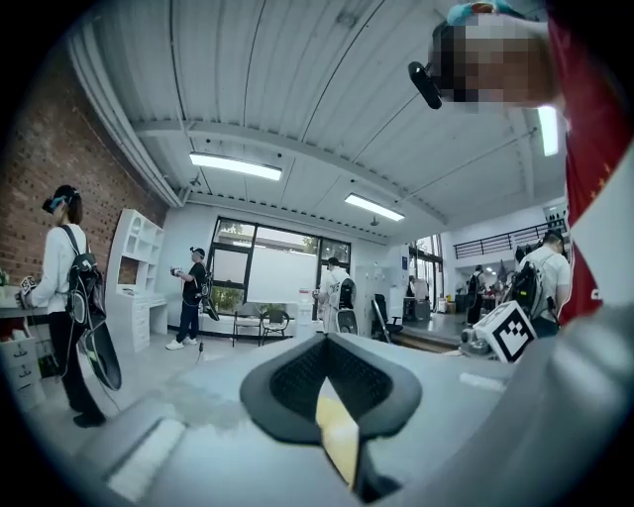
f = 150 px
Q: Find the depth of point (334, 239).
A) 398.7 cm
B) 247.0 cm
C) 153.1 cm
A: A
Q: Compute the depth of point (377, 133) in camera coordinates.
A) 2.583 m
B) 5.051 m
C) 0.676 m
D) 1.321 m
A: D
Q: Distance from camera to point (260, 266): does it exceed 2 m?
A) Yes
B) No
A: A
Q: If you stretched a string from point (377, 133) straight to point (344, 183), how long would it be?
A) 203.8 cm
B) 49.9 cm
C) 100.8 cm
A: C
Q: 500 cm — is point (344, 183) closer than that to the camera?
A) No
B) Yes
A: B
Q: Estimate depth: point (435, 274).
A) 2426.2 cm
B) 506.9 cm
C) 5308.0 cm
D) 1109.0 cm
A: B
